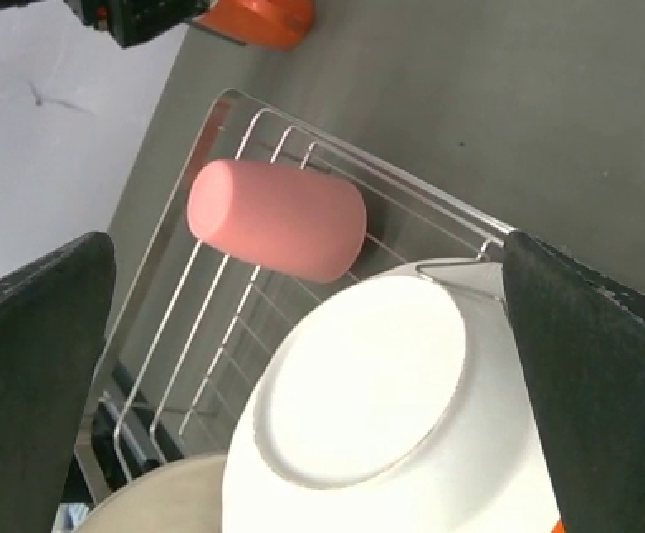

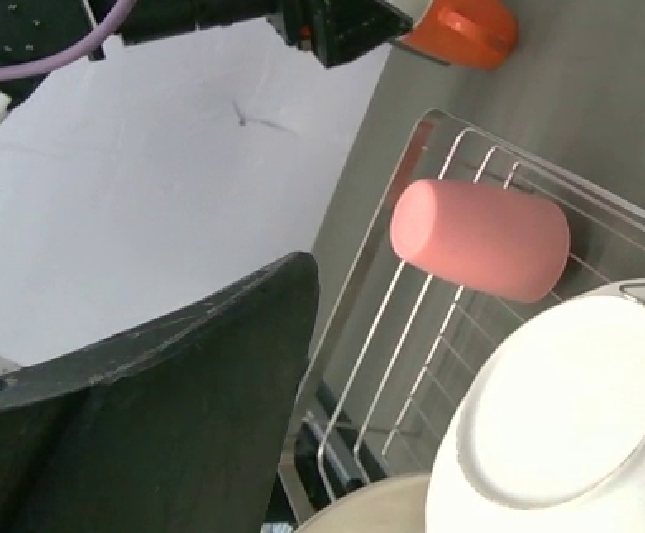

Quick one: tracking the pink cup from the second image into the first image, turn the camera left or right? Left.
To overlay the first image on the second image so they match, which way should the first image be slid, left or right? Right.
